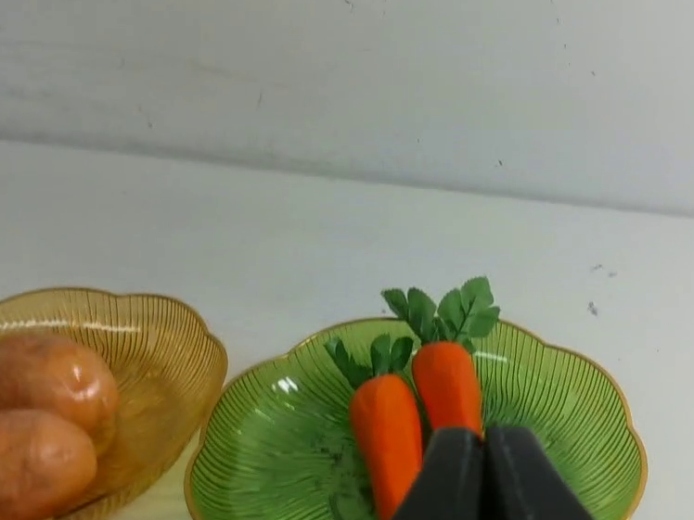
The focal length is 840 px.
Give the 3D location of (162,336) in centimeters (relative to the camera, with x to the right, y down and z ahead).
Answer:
(-12.8, 5.4, 61.5)

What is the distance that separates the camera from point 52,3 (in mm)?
976

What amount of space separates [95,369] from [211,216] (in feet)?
1.108

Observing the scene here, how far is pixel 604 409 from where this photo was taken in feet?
1.612

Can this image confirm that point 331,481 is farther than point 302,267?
No

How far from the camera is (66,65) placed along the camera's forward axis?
101.6 centimetres

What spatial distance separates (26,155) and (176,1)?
0.911 feet

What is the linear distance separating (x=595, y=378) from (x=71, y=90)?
0.754 meters

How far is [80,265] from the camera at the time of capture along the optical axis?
78.5 cm

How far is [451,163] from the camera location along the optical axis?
87.4cm

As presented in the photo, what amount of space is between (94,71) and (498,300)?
57.7 centimetres

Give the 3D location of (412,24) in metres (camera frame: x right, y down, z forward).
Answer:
(0.063, -0.228, 0.815)

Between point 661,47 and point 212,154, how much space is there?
51.4 centimetres

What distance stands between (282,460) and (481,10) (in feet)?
1.540

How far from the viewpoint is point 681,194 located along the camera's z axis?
0.784 metres

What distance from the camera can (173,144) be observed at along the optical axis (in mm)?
1013

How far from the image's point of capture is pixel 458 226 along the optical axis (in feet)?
2.632

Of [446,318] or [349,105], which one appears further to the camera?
[349,105]

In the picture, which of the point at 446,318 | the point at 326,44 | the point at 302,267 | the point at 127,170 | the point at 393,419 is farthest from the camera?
the point at 127,170

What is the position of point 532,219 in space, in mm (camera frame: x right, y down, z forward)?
(179, -40, 804)

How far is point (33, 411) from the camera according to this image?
1.607 feet

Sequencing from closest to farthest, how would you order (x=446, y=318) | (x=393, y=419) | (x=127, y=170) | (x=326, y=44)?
(x=393, y=419), (x=446, y=318), (x=326, y=44), (x=127, y=170)

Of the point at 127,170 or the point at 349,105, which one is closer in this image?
the point at 349,105
